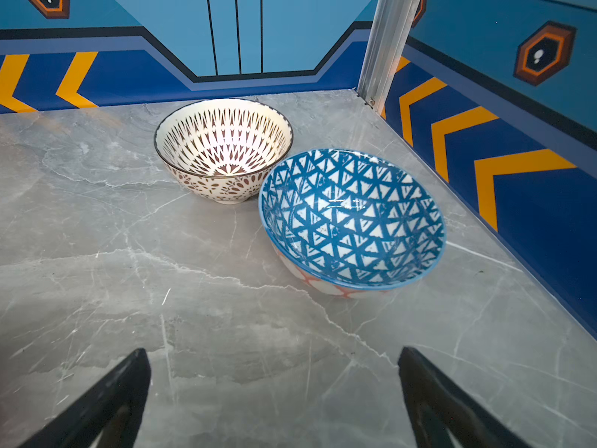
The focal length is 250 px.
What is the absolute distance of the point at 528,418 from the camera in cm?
15.7

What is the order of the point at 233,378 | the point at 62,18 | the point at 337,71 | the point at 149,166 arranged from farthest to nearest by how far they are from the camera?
1. the point at 337,71
2. the point at 62,18
3. the point at 149,166
4. the point at 233,378

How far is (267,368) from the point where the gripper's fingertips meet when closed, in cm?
6.8

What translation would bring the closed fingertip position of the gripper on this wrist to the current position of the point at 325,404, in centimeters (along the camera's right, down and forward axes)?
(2.5, 4.8, 5.1)

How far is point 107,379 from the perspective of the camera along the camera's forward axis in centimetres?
7.1

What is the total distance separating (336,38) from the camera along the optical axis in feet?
1.325

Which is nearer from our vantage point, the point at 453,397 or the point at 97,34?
the point at 453,397

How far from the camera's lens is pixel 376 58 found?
0.422 m

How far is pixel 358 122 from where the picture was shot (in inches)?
13.95

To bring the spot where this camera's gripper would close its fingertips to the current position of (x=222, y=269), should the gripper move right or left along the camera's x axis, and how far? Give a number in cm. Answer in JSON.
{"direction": "left", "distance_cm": 4.9}

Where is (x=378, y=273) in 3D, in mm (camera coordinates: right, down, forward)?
(55, 32, 183)

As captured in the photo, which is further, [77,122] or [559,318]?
[77,122]

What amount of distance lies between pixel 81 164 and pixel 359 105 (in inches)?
14.57

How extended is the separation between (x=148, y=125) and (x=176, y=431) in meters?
0.312

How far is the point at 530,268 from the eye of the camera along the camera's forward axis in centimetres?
28.7

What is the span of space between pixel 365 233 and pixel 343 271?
1.56 inches

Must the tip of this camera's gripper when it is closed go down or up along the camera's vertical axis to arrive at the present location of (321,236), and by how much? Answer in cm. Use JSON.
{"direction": "up", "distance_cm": 3.9}

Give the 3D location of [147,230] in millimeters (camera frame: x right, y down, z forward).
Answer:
(-131, 6, 204)

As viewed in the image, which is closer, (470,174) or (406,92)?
(470,174)

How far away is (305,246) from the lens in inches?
7.85

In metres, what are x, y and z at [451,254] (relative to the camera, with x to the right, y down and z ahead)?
(0.127, 0.024, 0.226)

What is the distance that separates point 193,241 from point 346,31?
39.5 centimetres

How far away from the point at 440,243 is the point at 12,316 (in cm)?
27.5

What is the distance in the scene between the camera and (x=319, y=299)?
0.185m

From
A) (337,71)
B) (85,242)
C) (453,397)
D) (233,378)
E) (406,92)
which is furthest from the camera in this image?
(337,71)

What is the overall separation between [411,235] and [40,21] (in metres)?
0.477

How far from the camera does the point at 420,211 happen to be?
0.597 feet
